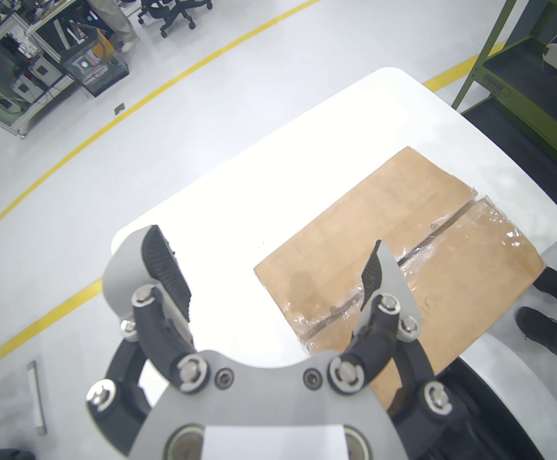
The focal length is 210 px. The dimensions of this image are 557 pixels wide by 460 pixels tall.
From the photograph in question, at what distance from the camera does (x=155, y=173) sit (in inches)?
59.05

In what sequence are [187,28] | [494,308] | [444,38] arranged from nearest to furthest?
1. [494,308]
2. [444,38]
3. [187,28]

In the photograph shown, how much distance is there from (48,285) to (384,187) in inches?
87.77

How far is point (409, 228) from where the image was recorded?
282 millimetres

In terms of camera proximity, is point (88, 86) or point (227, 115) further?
point (88, 86)

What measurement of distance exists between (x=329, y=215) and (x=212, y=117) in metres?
1.56

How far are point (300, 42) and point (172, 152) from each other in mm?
1331

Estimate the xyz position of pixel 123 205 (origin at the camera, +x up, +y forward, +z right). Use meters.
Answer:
(0.194, 1.483, -1.079)

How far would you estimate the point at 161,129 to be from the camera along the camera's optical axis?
5.344ft

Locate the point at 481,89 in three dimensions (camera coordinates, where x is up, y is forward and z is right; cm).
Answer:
(82.0, 106.2, 121.6)

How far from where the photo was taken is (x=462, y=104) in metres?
1.08

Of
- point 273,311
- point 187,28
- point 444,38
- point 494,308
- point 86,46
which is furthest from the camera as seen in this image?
point 187,28

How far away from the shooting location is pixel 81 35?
1.76 m

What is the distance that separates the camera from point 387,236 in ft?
0.95

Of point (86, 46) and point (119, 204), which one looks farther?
point (86, 46)

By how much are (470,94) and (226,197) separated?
1.53m

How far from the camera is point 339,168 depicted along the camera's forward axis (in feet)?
1.69

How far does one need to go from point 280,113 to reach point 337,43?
0.75 metres

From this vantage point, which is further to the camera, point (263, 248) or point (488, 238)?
point (263, 248)

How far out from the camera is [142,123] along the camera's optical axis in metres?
1.71

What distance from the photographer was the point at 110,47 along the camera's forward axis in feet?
6.08

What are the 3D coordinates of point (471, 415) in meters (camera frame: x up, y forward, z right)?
(-0.557, 0.544, 0.610)

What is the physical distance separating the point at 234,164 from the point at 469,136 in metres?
0.59
